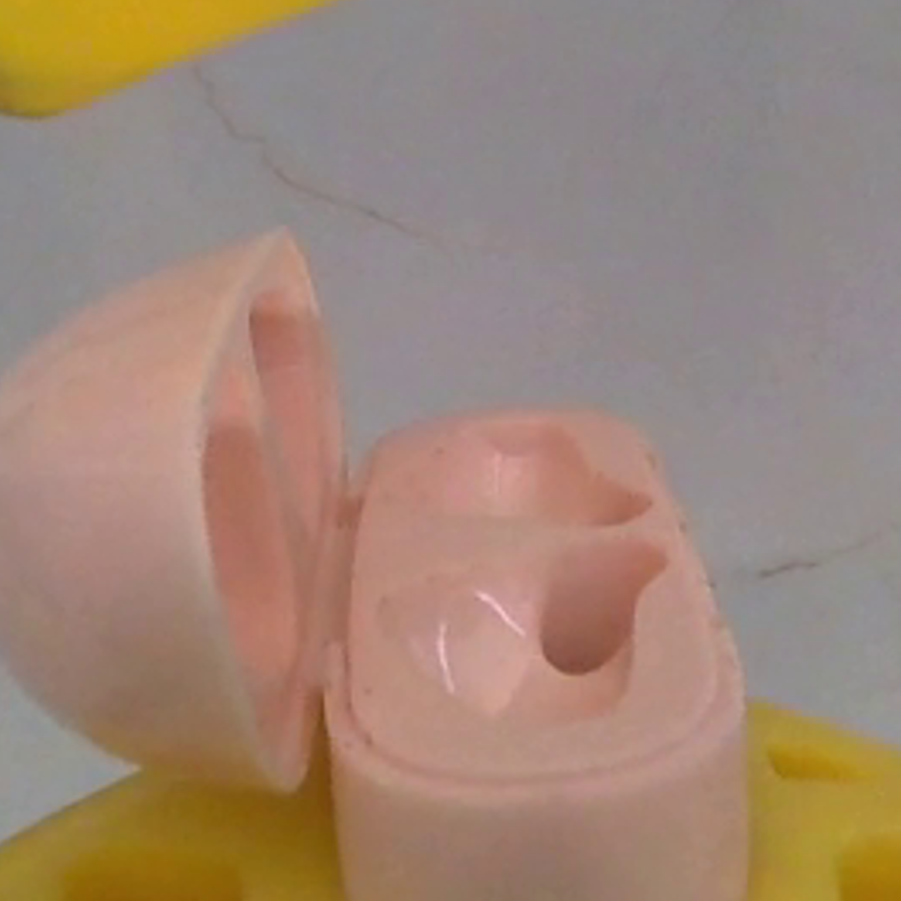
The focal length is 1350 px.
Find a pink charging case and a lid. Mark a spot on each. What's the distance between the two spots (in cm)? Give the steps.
Pink charging case: pixel (496, 619), depth ≈ 7.0 cm
Lid: pixel (155, 482), depth ≈ 5.6 cm
Difference in the image plane ≈ 1.7 cm
Depth difference = 7.0 - 5.6 = 1.4 cm
Distance = sqrt(difference in the image plane^2 + depth difference^2) = sqrt(1.7^2 + 1.4^2) = 2.2 cm
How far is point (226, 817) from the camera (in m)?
0.070
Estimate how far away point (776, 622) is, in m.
0.325
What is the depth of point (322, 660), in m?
0.068
